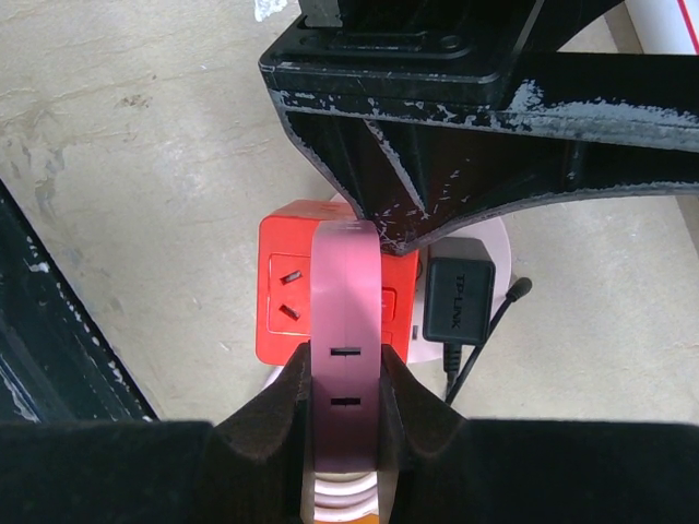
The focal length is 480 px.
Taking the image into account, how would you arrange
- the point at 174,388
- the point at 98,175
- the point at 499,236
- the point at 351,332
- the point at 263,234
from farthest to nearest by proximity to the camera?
the point at 174,388
the point at 98,175
the point at 499,236
the point at 263,234
the point at 351,332

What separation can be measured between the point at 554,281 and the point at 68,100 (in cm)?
28.1

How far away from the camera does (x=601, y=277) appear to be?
257 millimetres

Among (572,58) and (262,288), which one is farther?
(262,288)

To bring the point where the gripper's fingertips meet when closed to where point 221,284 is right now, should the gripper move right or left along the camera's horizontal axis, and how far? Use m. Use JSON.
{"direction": "left", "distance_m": 0.073}

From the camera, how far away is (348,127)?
11.8 centimetres

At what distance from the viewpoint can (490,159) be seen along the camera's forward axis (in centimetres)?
10.6

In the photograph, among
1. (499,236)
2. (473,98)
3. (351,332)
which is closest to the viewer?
(473,98)

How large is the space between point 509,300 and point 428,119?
0.191 meters

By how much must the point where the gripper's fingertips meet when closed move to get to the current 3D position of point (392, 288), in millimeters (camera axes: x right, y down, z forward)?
(16, -18, 26)

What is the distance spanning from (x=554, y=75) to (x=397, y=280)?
102 millimetres

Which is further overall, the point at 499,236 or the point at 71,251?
the point at 71,251

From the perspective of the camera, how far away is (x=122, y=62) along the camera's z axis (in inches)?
9.80

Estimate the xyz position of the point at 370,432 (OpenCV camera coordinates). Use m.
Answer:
(0.005, 0.041, 0.112)

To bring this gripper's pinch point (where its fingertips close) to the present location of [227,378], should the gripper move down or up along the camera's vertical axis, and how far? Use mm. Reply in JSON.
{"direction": "down", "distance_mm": 42}

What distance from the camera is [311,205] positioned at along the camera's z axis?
0.669ft

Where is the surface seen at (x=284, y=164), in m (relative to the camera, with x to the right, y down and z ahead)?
(-0.035, -0.052, 0.255)

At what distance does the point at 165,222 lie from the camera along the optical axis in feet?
0.874

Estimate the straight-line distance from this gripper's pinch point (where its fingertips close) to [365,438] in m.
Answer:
0.039

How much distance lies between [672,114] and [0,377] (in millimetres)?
352

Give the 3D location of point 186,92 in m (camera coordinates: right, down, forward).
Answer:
(-0.086, -0.089, 0.250)

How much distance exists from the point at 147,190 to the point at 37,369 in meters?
0.133

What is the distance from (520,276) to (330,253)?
178mm

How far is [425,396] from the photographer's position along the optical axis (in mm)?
95

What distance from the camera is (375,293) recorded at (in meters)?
0.110

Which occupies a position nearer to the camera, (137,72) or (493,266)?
(493,266)

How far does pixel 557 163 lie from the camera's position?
0.310 ft
